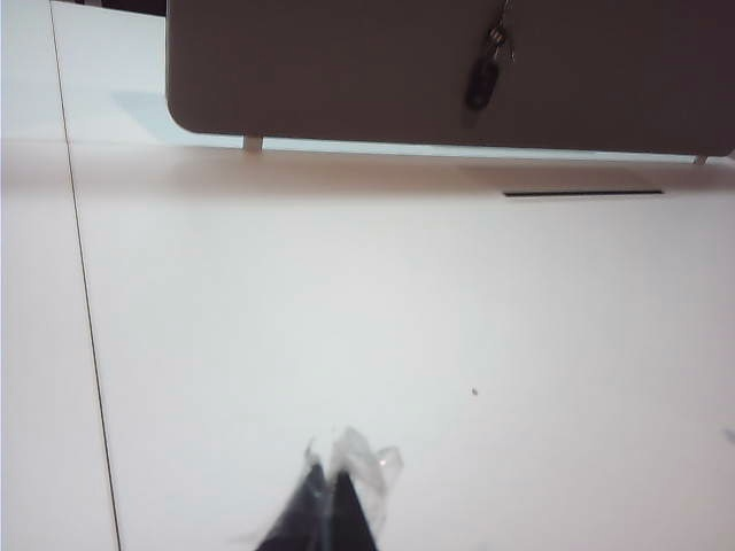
Question: is the keys seen at (x=485, y=71) closer than 2 m to the camera
a. No
b. Yes
Answer: b

Question: Point (x=574, y=439) is how far from the camera?
a. 1.196 m
b. 0.361 m
c. 0.198 m
d. 0.657 m
Answer: b

Question: Tell me the distance from the camera to point (x=200, y=24).
a. 0.538 m
b. 0.254 m
Answer: a

Question: Which of point (x=497, y=529) and point (x=532, y=67) is at the greater distance from the camera?
a. point (x=497, y=529)
b. point (x=532, y=67)
Answer: b

Question: What distance is point (x=535, y=418) from the camera at?
a. 0.254 m
b. 0.369 m
c. 0.175 m
Answer: b

Question: Estimate the camera's range to point (x=686, y=87).
a. 0.955 m
b. 1.358 m
Answer: a

Question: How far away from the viewer does point (x=705, y=370) sit?
a. 0.784 m
b. 0.468 m
Answer: b

